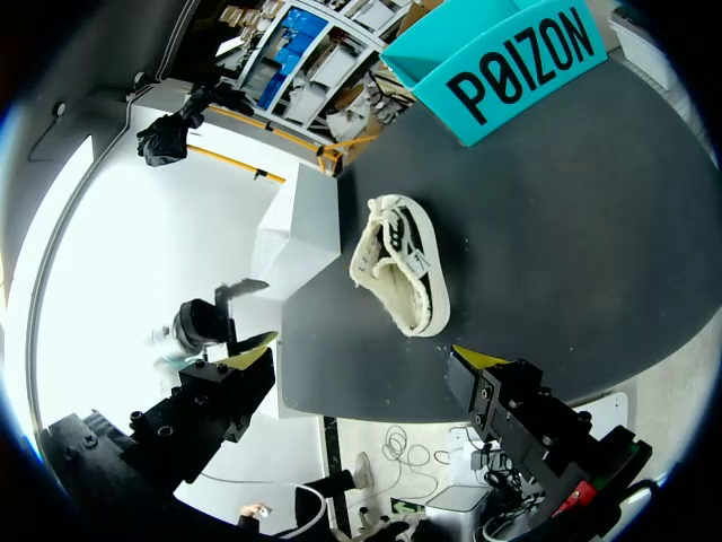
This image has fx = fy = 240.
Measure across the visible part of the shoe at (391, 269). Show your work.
Actual size ~ 13.6 cm
Edges: (352, 278), (439, 259)
Size in pixels = sqrt((439 - 352)**2 + (278 - 259)**2) = 89 px
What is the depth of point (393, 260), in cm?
33.1
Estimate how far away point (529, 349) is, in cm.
21.7
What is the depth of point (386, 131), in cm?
57.7
